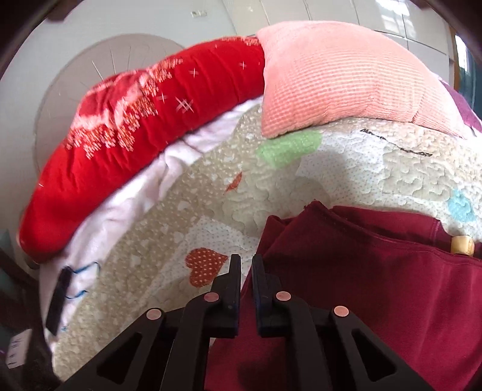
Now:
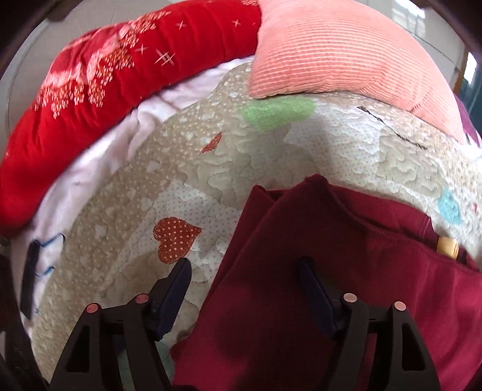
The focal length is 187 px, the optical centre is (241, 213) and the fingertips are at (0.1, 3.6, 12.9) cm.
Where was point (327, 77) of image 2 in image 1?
[328, 108]
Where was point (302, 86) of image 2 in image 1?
[307, 121]
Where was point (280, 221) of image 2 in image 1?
[290, 243]
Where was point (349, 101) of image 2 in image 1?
[353, 126]
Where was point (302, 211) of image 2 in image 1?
[309, 233]
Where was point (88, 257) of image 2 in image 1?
[123, 282]
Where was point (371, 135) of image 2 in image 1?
[375, 155]
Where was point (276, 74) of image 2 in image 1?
[282, 113]
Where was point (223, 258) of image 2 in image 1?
[245, 279]
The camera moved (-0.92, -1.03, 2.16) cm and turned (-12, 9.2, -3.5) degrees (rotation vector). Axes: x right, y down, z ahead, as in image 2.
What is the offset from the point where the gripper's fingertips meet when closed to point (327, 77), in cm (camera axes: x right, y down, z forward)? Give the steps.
In image 1: (328, 108)
Lens distortion: too large to triangulate
Depth ≈ 16.5 cm
Right of the camera ≈ 10.5 cm
Down from the camera ≈ -16.8 cm
Offset = (right, down, depth) - fingertips = (10.5, -16.8, 16.5) - (0.1, 3.6, 12.9) = (10.4, -20.4, 3.6) cm
Would the fingertips close on that exact spot? no
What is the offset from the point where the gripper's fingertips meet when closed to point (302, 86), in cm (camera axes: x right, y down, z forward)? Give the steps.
In image 1: (307, 121)
Lens distortion: too large to triangulate
Depth ≈ 18.1 cm
Right of the camera ≈ 7.4 cm
Down from the camera ≈ -15.7 cm
Offset = (right, down, depth) - fingertips = (7.4, -15.7, 18.1) - (0.1, 3.6, 12.9) = (7.3, -19.3, 5.2) cm
Would the fingertips close on that exact spot? no
